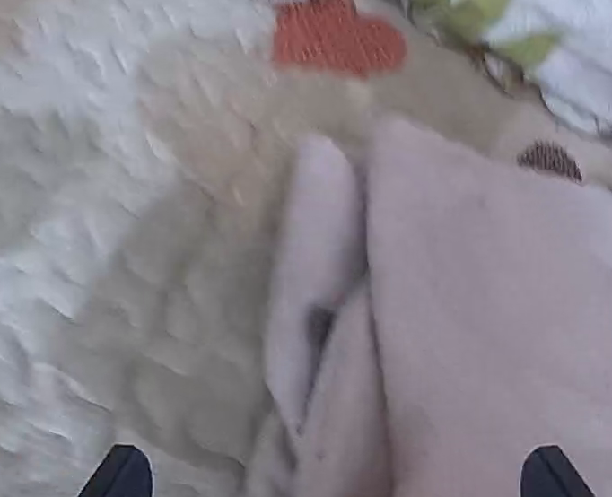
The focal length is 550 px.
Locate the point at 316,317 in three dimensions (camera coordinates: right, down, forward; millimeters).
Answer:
(3, 23, 186)

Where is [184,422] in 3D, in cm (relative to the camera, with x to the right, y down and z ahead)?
(-3.9, 5.4, 16.5)

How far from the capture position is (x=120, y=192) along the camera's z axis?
0.194 meters

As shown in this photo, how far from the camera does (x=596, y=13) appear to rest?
303 mm

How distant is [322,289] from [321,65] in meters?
0.142

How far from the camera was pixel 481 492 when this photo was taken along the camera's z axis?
0.483 ft

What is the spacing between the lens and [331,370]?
0.543ft

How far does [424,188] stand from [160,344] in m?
0.120

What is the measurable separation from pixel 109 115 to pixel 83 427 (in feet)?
0.410

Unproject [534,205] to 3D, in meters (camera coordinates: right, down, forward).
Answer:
(0.108, -0.022, 0.247)

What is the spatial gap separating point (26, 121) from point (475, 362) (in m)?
0.192

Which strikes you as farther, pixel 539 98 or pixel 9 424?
pixel 539 98

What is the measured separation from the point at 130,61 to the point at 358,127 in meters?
0.114

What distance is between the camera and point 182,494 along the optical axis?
0.497 feet

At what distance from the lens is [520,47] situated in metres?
0.329

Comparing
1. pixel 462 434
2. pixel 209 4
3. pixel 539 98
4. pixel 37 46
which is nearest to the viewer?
pixel 462 434

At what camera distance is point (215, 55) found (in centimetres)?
25.4

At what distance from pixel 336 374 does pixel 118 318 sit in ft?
0.238

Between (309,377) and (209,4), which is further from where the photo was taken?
(209,4)

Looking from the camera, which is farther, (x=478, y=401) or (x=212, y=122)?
(x=212, y=122)

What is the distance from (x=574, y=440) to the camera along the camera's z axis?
171mm

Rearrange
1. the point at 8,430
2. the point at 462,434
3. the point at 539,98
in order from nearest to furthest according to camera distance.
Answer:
the point at 8,430, the point at 462,434, the point at 539,98

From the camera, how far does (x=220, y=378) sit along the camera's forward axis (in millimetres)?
178
